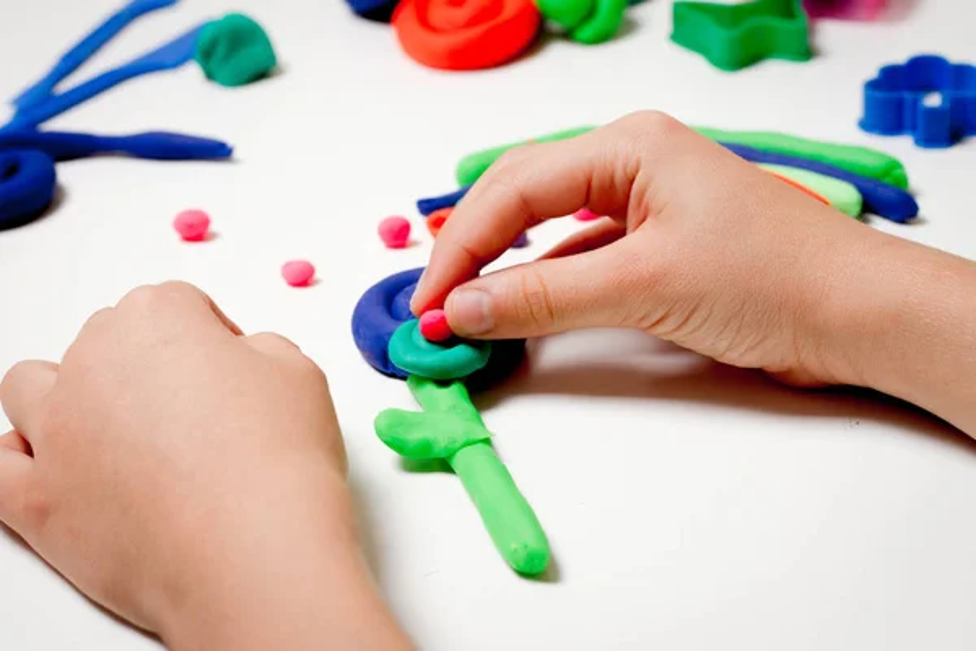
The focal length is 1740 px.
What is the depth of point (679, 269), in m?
0.479
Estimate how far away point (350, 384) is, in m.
0.515
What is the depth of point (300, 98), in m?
0.692
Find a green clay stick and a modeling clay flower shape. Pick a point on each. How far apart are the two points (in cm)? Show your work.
Green clay stick: at (820, 153), depth ≈ 58.9 cm
Modeling clay flower shape: at (448, 412), depth ≈ 48.4 cm
Gap across the image ≈ 14.9 cm
Depth gap = 58.9 - 48.4 = 10.5 cm
Total distance = √(gap across the image² + depth gap²) = √(14.9² + 10.5²) = 18.2 cm
